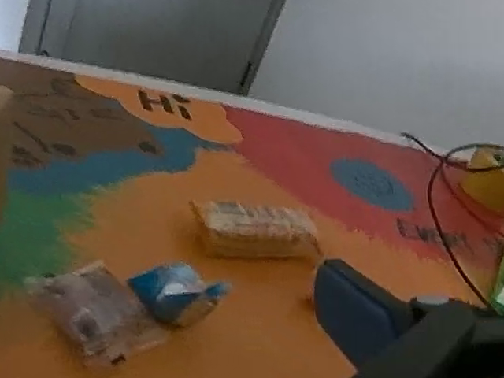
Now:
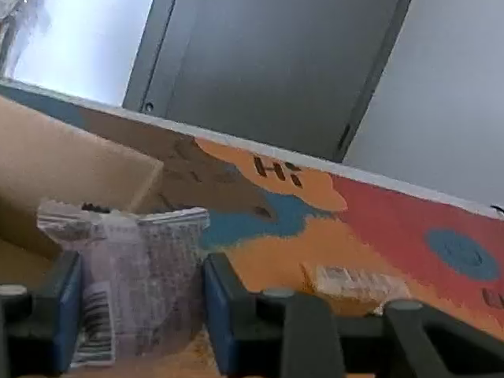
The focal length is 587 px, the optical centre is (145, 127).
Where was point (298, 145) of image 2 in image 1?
[193, 79]
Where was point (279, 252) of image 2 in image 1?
[167, 189]
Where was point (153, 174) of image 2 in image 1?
[0, 102]
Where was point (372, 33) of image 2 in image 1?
out of view
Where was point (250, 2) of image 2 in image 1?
out of view
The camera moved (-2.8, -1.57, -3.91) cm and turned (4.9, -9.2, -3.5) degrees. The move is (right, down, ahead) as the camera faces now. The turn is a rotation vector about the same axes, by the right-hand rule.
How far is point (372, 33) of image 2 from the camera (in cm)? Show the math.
Same point in image 1: out of view, so can't triangulate
Depth ≈ 202.5 cm
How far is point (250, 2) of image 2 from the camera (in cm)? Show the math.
Same point in image 1: out of view, so can't triangulate
Depth ≈ 199.1 cm
